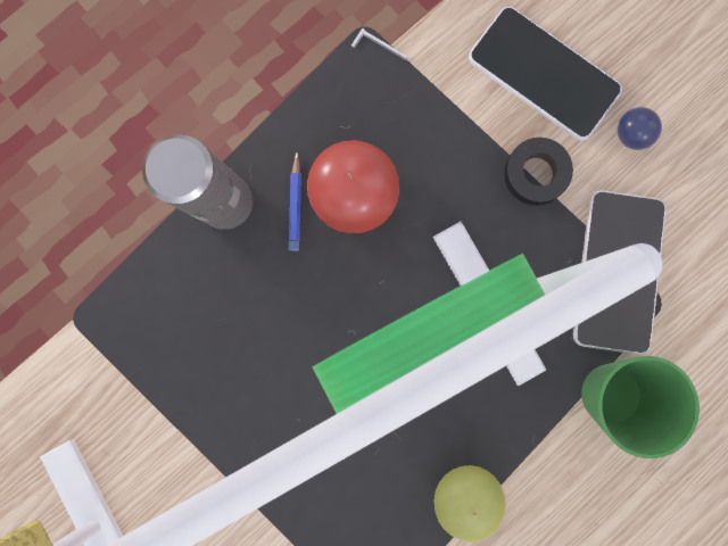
### Estimate, in the real 3D scene, the distance from the pencil @ (295, 206) to the phone @ (545, 73).
0.274 m

### Estimate, in the real 3D scene, the distance from the cup @ (643, 405) to the ball @ (639, 129).
0.254 m

### Estimate, in the real 3D scene, the distance from point (495, 221) to point (623, 123).
0.148 m

### Estimate, in the real 3D scene, the distance from point (644, 528) to point (385, 307).
0.316 m

### Estimate, in the real 3D scene, the distance from point (76, 416) to point (551, 256).
0.471 m

### distance from camera to the cup @ (643, 405)?
0.553 m

### What's the range from the camera to the pencil @ (295, 206)?
0.591 m

